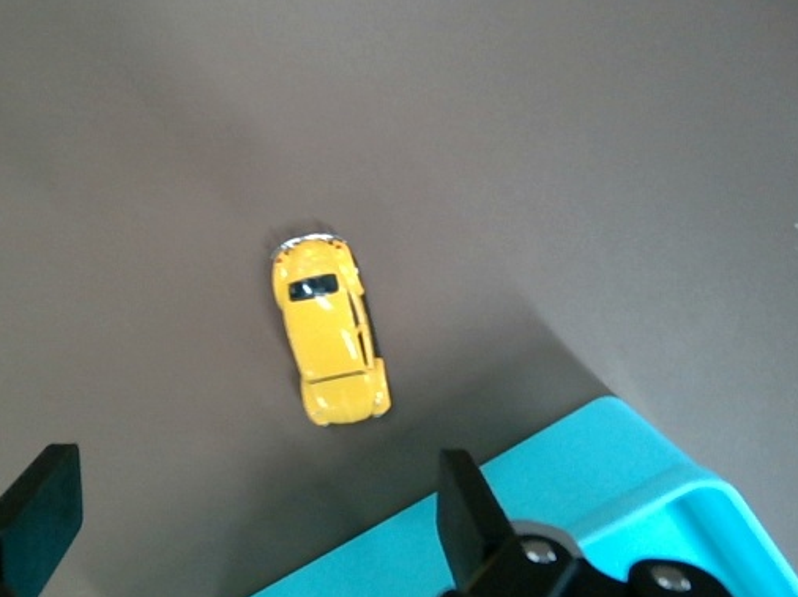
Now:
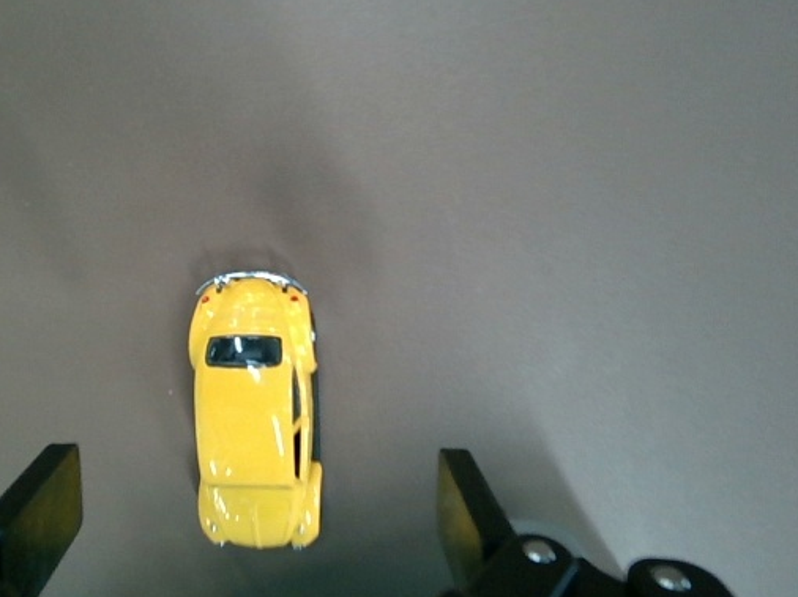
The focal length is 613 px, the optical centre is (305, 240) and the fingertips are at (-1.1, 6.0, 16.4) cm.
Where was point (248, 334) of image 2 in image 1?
[312, 276]
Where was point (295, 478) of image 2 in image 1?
[365, 365]
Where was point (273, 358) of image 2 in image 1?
[332, 288]
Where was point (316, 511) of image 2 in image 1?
[385, 390]
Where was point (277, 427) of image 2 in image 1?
[347, 336]
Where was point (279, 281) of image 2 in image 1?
[326, 237]
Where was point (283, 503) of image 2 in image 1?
[361, 386]
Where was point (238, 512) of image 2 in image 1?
[333, 403]
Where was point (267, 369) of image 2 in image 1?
[329, 296]
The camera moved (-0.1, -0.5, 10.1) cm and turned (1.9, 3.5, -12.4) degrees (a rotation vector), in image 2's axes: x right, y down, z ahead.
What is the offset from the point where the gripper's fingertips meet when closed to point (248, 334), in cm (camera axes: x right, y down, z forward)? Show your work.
Same point in image 1: (312, 276)
Lens distortion: small
Corrected for the turn = (312, 276) rotated by (-1.9, -3.5, 12.4) degrees = (265, 293)
Shift in y = 293 - 334 = -41 px
Pixels from centre = 293 - 240 = 53 px
Depth = (focal length × move down - pixels from centre × move ahead) / shift = (613 × (-0.5) - 53 × 10.1) / (-41) = (-306.5 - 535.3) / (-41) = -841.8 / (-41) = 20.5 cm
Right of the camera = (x - centre x) × depth / focal length = (248 - 305) × 20.5 / 613 = -1.9 cm
Down from the camera = (y - centre y) × depth / focal length = (334 - 240) × 20.5 / 613 = 3.1 cm
Offset = (right, down, depth) - fingertips = (-1.9, 3.1, 20.5) - (-1.1, 6.0, 16.4) = (-0.8, -2.9, 4.1) cm
Would the fingertips close on that exact spot? no
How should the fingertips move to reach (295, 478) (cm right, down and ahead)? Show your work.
Same point in image 1: (365, 365)
Lens distortion: small
Corrected for the turn = (365, 365) rotated by (-1.9, -3.5, 12.4) degrees = (297, 392)
Shift in y = 392 - 478 = -86 px
Pixels from centre = 392 - 240 = 152 px
Depth = (focal length × move down - pixels from centre × move ahead) / shift = (613 × (-0.5) - 152 × 10.1) / (-86) = (-306.5 - 1535.2) / (-86) = -1841.7 / (-86) = 21.4 cm
Right of the camera = (x - centre x) × depth / focal length = (295 - 305) × 21.4 / 613 = -0.3 cm
Down from the camera = (y - centre y) × depth / focal length = (478 - 240) × 21.4 / 613 = 8.3 cm
Offset = (right, down, depth) - fingertips = (-0.3, 8.3, 21.4) - (-1.1, 6.0, 16.4) = (0.8, 2.3, 5.0) cm
Would the fingertips close on that exact spot? no
